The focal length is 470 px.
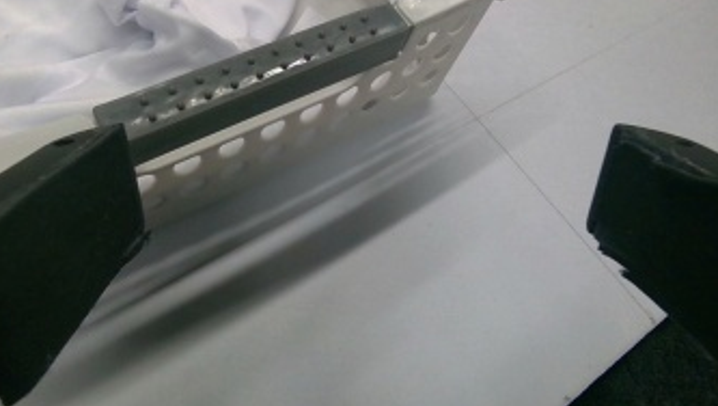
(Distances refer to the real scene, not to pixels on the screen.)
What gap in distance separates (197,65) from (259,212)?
6.0 centimetres

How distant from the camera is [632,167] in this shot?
81 millimetres

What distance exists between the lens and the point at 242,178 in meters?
0.170

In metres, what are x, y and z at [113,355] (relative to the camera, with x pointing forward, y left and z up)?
(0.149, 0.080, -0.049)

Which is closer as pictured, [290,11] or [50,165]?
[50,165]

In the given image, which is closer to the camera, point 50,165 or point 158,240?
point 50,165

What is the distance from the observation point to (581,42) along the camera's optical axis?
9.86 inches

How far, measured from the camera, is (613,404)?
0.235 meters

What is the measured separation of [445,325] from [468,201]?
0.053m

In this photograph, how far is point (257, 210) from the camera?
7.03 inches

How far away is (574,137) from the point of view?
0.221 metres

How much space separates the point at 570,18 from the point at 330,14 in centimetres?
13.3

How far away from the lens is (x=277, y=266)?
0.560 ft

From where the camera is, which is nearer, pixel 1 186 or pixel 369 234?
pixel 1 186

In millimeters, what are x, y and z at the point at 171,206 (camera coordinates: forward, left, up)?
(158, 65, -1)

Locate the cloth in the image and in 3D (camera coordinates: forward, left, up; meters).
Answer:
(3, 22), at (0.167, 0.136, 0.069)

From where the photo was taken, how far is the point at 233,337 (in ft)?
0.517

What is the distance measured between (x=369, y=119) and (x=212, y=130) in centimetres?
9.7
